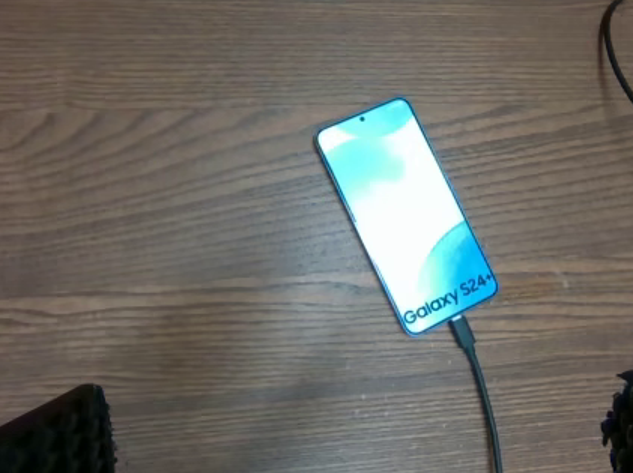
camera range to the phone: 343 mm
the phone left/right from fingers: right 34 mm
